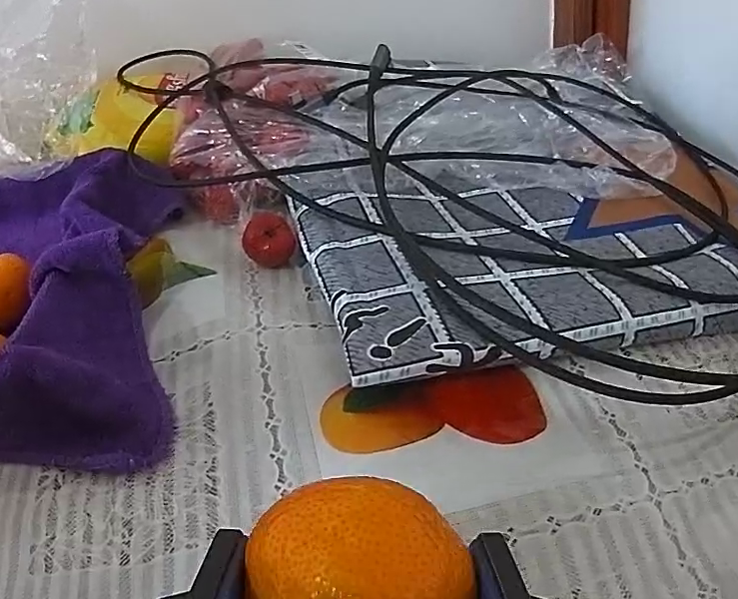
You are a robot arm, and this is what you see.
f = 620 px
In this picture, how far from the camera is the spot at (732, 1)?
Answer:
0.333 meters
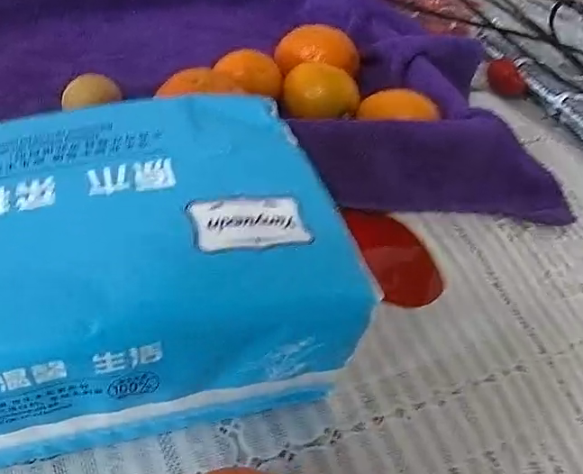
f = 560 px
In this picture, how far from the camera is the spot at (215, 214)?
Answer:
0.124 meters
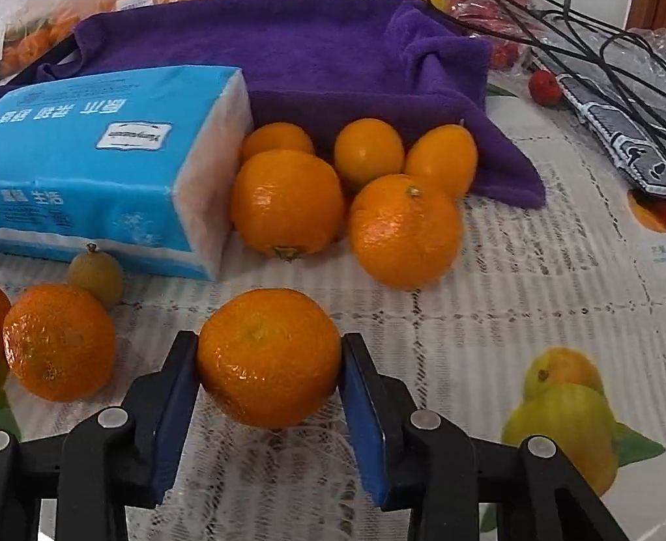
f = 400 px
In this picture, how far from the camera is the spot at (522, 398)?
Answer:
0.130 meters
